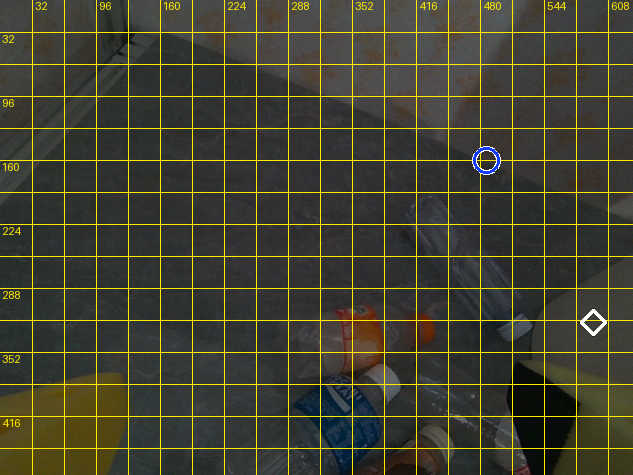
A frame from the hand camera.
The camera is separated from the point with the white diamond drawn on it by 15 inches.
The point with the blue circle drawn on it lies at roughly 23 inches from the camera.
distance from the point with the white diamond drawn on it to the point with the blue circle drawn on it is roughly 12 inches
